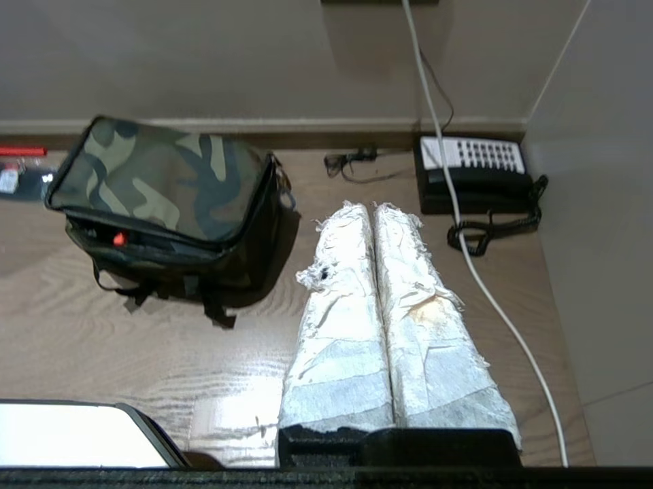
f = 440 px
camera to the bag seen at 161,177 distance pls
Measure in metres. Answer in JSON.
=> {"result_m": 0.675}
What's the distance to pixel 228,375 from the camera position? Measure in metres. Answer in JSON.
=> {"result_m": 0.706}
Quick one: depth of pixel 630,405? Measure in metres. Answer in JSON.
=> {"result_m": 0.563}
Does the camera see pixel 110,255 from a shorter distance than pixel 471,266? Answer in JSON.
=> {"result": true}
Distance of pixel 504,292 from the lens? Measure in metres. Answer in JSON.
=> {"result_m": 0.769}
